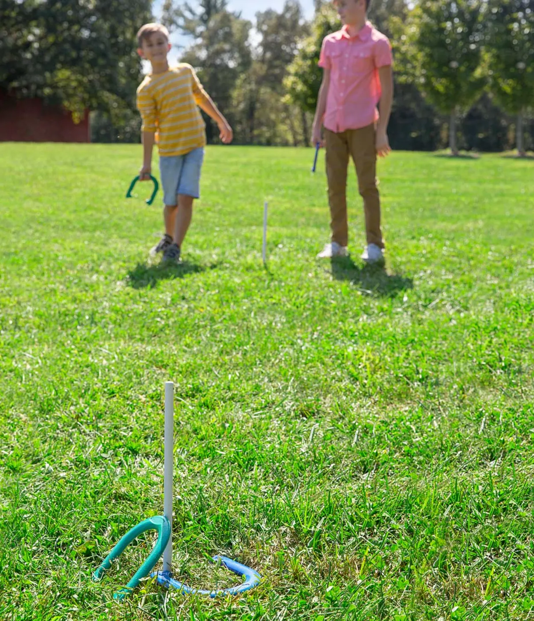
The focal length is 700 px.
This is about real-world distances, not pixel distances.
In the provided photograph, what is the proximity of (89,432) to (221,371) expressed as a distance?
34.6 inches

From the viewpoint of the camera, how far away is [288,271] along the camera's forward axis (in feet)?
19.8

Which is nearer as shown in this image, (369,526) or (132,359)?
(369,526)

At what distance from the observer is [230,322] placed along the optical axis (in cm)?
456

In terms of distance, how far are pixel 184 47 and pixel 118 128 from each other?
11928mm

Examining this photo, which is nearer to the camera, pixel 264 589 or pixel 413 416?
pixel 264 589

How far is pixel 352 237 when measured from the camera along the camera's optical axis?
316 inches

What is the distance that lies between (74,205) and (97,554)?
9100 mm

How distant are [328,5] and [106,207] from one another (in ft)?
118

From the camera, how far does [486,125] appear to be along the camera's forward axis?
4025 cm

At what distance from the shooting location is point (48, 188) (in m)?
13.0

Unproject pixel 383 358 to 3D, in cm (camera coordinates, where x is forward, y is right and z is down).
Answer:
(386, 65, 27)

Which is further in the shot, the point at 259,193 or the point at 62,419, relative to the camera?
the point at 259,193

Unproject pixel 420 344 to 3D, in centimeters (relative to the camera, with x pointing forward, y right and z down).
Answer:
(411, 90, 20)

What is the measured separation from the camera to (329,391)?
3486mm

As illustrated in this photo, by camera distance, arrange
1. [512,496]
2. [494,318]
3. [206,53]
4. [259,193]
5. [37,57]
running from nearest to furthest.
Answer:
[512,496] → [494,318] → [259,193] → [37,57] → [206,53]

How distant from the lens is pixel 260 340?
4188 mm

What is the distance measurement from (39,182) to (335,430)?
1208 cm

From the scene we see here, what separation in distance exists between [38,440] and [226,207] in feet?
27.9

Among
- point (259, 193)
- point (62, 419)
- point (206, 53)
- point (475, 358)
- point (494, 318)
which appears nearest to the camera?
point (62, 419)

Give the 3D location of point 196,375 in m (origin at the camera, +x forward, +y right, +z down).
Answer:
(3.67, -0.37, 0.34)

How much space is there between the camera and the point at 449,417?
10.4 feet

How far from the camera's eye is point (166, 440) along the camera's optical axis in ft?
6.40
